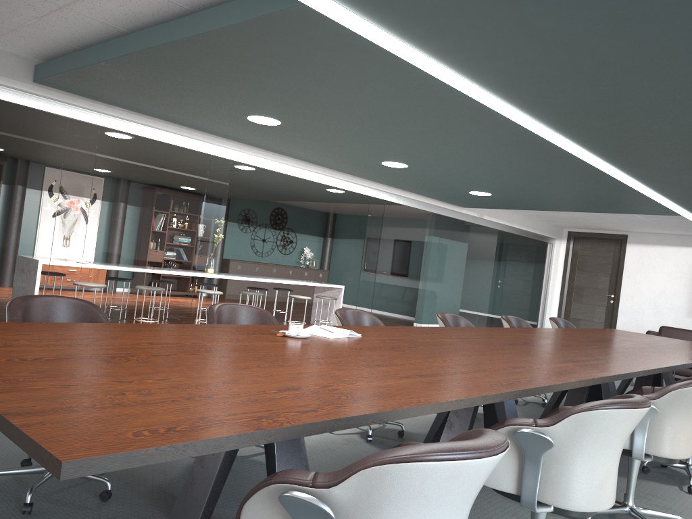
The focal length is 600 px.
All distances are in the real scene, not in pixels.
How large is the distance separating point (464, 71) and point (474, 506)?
206 centimetres

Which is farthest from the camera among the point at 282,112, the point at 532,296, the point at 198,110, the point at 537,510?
the point at 532,296

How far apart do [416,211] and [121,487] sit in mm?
5768

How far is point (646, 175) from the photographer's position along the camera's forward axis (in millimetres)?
4639

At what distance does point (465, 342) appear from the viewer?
3.40 meters

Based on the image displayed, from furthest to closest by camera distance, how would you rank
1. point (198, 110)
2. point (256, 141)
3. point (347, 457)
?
point (256, 141), point (198, 110), point (347, 457)

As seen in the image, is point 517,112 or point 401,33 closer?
point 401,33

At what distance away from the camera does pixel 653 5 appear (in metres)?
1.96

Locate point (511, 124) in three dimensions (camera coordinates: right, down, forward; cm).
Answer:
(101, -82, 365)

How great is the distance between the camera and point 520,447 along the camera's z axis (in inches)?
75.4

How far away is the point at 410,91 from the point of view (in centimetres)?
325

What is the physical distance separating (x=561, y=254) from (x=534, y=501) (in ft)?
31.9

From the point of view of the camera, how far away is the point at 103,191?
186 inches

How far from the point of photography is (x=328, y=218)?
14725mm

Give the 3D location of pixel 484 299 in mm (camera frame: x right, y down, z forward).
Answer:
(2149, 622, 9273)

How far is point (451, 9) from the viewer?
2.18 m

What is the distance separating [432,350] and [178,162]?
127 inches

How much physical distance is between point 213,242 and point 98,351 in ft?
12.3

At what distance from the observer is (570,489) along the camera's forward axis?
1838mm

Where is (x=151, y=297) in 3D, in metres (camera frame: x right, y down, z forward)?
(-1.65, 0.32, 5.10)

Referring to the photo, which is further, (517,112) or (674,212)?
(674,212)

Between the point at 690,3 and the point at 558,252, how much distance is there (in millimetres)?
9421

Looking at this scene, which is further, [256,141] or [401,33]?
[256,141]
